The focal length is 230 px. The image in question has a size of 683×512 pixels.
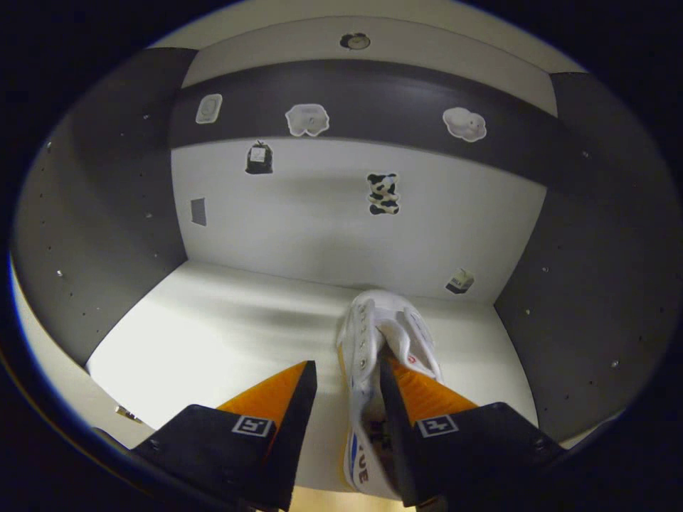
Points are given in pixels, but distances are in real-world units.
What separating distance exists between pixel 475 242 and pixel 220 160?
0.328 metres

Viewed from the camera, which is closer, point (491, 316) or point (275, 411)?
point (275, 411)

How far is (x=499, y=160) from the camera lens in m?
0.181

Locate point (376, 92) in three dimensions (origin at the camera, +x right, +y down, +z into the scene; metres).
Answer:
(0.033, -0.185, 0.168)

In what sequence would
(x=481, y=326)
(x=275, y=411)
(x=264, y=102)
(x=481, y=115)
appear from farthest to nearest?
(x=481, y=326) > (x=264, y=102) > (x=481, y=115) > (x=275, y=411)

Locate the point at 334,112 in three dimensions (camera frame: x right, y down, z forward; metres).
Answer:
(-0.008, -0.165, 0.186)

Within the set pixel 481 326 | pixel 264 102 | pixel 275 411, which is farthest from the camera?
pixel 481 326

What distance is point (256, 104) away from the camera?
18.5 cm

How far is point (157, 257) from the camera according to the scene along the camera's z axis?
24.4 cm

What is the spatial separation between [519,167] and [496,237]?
0.102 metres

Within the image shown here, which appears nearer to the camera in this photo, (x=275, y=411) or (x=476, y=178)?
(x=275, y=411)

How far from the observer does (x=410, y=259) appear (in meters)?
0.262

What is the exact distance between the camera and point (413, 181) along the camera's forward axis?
0.704ft

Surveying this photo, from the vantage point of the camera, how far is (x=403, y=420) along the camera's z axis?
6.9 centimetres

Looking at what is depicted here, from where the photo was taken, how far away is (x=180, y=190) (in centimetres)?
25.0

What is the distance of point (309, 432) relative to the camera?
122mm

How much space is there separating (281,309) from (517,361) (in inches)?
11.57

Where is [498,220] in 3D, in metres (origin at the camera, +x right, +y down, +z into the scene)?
(0.182, -0.049, 0.216)

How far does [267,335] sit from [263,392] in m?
0.124

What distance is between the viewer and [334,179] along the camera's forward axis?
0.741 ft

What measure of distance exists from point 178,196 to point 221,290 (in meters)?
0.168

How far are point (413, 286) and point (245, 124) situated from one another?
307 millimetres
